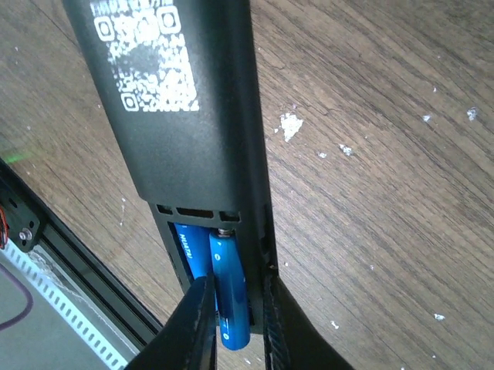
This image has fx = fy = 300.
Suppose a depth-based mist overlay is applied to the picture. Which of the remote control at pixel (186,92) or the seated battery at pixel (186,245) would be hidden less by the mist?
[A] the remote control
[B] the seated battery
[A]
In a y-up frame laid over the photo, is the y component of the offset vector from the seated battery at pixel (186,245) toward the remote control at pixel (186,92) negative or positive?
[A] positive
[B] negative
[A]
